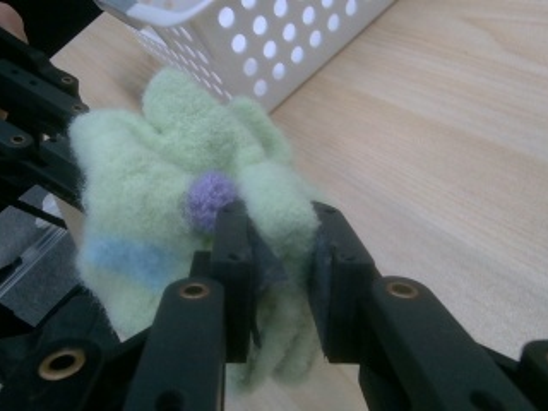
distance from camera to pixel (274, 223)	8.6 cm
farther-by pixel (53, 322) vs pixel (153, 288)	21.8 cm
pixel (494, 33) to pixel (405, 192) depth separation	3.2 cm
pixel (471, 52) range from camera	20.4 cm
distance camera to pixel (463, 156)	17.3 cm
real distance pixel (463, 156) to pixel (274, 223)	12.3 cm
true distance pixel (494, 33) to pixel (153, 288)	21.5 cm
